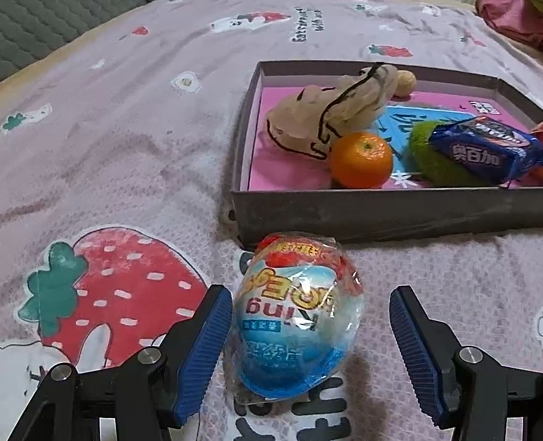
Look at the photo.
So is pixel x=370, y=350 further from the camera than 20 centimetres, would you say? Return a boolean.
False
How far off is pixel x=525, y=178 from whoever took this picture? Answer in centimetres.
19.6 centimetres.
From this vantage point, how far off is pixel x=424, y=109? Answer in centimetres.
28.7 centimetres.
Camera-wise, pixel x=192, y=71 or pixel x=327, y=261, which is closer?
Pixel x=327, y=261.
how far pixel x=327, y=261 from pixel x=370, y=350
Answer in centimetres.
5.1 centimetres.
